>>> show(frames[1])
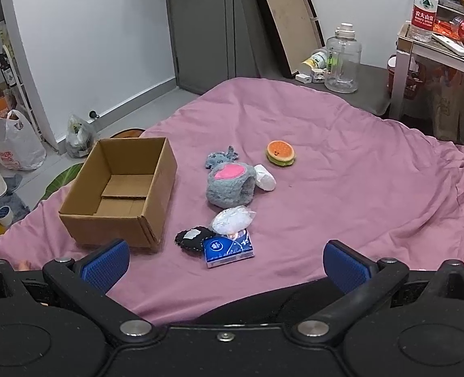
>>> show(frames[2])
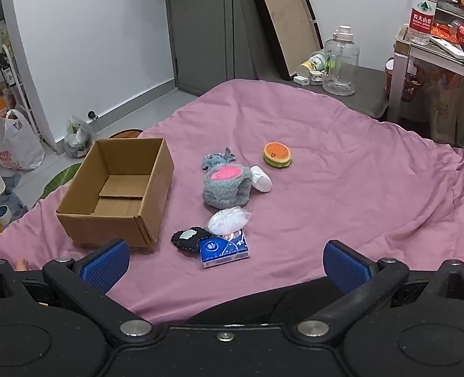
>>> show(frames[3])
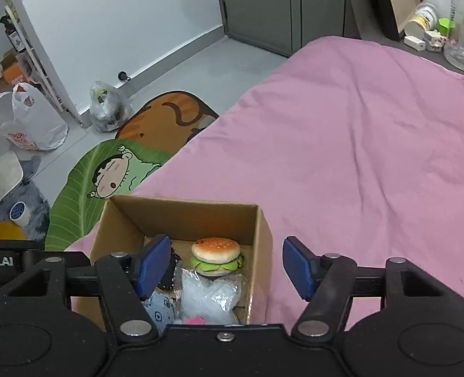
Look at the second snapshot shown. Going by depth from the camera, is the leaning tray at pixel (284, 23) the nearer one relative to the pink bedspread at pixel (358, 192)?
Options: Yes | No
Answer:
No
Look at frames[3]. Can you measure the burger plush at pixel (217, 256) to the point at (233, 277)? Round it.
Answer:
1 inch
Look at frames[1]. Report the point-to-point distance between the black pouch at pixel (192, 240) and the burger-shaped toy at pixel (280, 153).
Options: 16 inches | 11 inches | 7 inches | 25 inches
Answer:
11 inches
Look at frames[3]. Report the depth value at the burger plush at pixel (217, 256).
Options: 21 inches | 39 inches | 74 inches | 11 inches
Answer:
11 inches
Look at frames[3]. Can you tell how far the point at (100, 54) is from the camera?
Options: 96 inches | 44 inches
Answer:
44 inches
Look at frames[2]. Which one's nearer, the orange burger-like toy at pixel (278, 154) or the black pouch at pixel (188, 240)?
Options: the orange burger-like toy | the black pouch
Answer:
the black pouch
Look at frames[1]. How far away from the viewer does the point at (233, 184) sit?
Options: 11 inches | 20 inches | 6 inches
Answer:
20 inches
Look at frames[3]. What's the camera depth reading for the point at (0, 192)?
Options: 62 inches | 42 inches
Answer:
42 inches
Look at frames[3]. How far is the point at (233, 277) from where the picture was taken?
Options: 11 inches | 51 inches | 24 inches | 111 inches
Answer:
11 inches
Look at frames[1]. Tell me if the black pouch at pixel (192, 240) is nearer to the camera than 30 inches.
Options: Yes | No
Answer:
Yes
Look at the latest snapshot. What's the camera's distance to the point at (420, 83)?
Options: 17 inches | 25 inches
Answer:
17 inches
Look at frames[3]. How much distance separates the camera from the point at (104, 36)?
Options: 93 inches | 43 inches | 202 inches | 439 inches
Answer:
43 inches
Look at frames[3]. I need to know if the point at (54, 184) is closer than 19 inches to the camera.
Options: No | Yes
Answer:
No
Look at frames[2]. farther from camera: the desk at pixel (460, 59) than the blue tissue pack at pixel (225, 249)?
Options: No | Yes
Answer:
Yes
